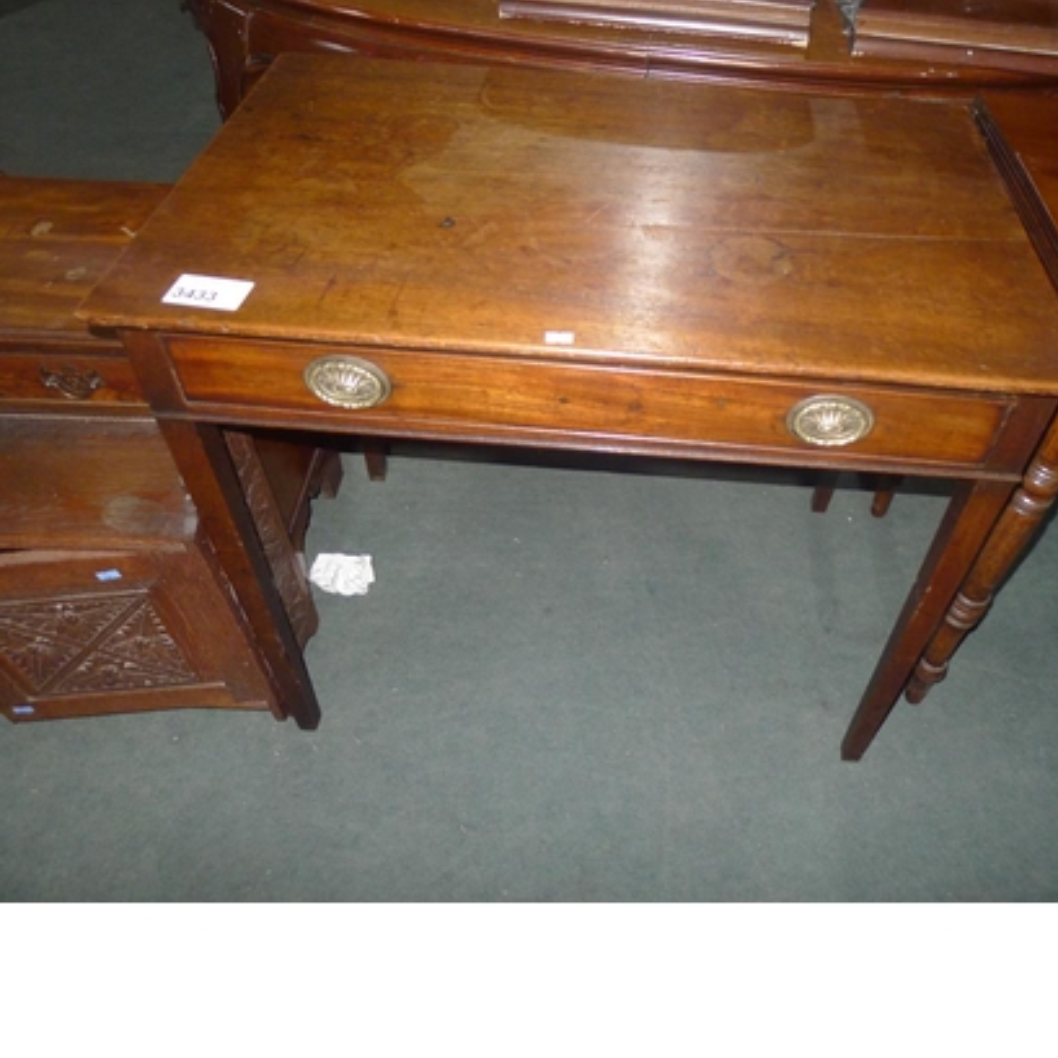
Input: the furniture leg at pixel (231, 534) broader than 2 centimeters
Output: Yep
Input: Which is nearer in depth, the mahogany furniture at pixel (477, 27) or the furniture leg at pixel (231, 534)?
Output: The furniture leg is closer.
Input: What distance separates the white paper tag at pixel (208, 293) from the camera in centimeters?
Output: Around 84 centimeters.
